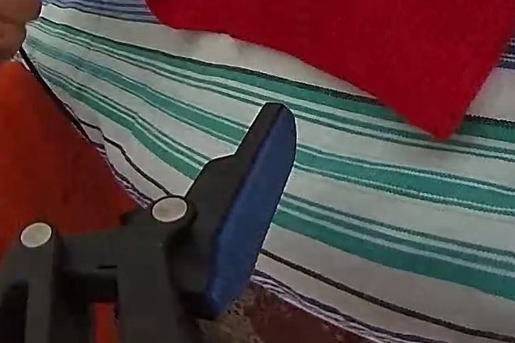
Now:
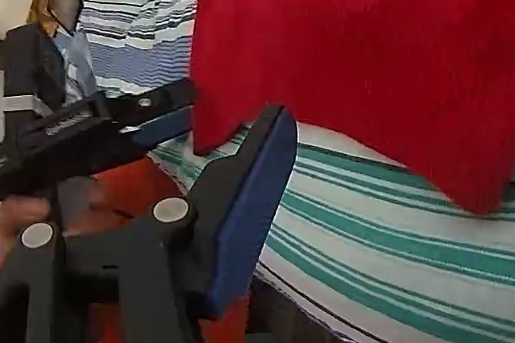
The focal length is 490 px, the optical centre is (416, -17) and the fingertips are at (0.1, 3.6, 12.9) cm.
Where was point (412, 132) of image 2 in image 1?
[372, 62]
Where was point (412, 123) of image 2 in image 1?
[375, 52]
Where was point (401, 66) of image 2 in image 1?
out of view
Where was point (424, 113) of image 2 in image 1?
[388, 43]
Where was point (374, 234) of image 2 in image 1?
[324, 162]
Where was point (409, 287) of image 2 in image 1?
[364, 214]
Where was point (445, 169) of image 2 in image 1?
[408, 97]
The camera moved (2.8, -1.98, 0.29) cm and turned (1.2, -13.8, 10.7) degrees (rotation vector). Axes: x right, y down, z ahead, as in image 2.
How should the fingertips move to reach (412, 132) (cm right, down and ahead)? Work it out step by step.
Same point in image 1: (372, 62)
Lens distortion: small
With the camera's turn undone = (372, 62) rotated by (-1.2, 13.8, -10.7) degrees = (507, 69)
Disparity in x = 507 - 412 = 95 px
Pixels from centre = 507 - 416 = 91 px
Depth = (focal length × move right - pixels from centre × move ahead) / disparity = (490 × 2.8 - 91 × 0.29) / 95 = (1372 - 26.39) / 95 = 1345.61 / 95 = 14.2 cm
Right of the camera = (x - centre x) × depth / focal length = (412 - 416) × 14.2 / 490 = -0.1 cm
Down from the camera = (y - centre y) × depth / focal length = (132 - (-17)) × 14.2 / 490 = 4.3 cm
From the fingertips = (right, down, depth) - fingertips = (-0.1, 4.3, 14.2) - (0.1, 3.6, 12.9) = (-0.2, 0.7, 1.3) cm
If I closed now, would that point be between the fingertips? maybe
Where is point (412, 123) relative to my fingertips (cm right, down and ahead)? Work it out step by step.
Same point in image 1: (375, 52)
Lens distortion: small
With the camera's turn undone = (375, 52) rotated by (-1.2, 13.8, -10.7) degrees = (508, 59)
Disparity in x = 508 - 412 = 96 px
Pixels from centre = 508 - 416 = 92 px
Depth = (focal length × move right - pixels from centre × move ahead) / disparity = (490 × 2.8 - 92 × 0.29) / 96 = (1372 - 26.68) / 96 = 1345.32 / 96 = 14.0 cm
Right of the camera = (x - centre x) × depth / focal length = (412 - 416) × 14.0 / 490 = -0.1 cm
Down from the camera = (y - centre y) × depth / focal length = (123 - (-17)) × 14.0 / 490 = 4.0 cm
From the fingertips = (right, down, depth) - fingertips = (-0.1, 4.0, 14.0) - (0.1, 3.6, 12.9) = (-0.2, 0.4, 1.1) cm
If I closed now, would that point be between the fingertips? maybe
